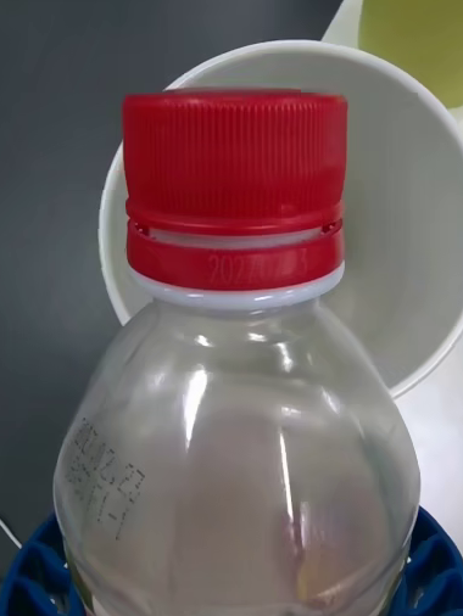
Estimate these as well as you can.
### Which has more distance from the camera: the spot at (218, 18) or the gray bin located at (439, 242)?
spot at (218, 18)

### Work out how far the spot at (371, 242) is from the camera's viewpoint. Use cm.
41.1

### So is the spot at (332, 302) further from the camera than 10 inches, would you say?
yes

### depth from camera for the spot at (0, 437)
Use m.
1.225

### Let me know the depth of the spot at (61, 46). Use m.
1.355

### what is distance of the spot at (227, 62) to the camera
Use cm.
27.0

